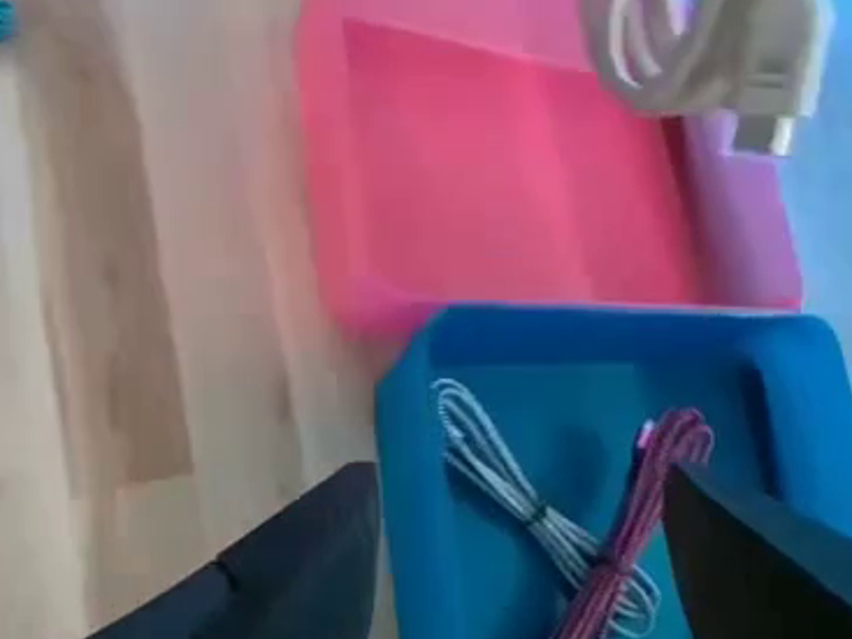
[request] To keep a napkin apart from the blue bin located at column 574, row 370, which side of the photo, left or right, should it be placed on?
A. left
B. right
[reply] A.
[request] Starting at the middle of the photo, does the path to the blue bin located at column 574, row 370 head towards or away from the right border?
A. away from
B. towards
[reply] B.
